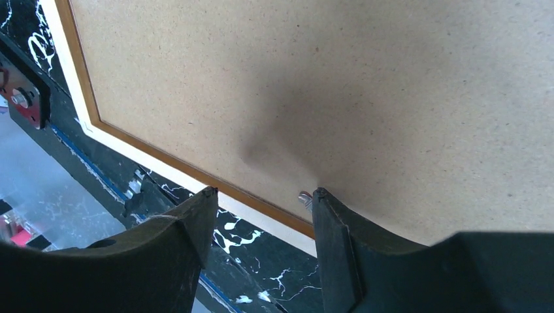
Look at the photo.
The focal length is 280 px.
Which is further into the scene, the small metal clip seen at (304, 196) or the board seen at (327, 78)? The small metal clip
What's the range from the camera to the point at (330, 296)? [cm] 10.3 cm
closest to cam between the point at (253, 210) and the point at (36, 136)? The point at (253, 210)
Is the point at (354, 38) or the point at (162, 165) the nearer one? The point at (354, 38)
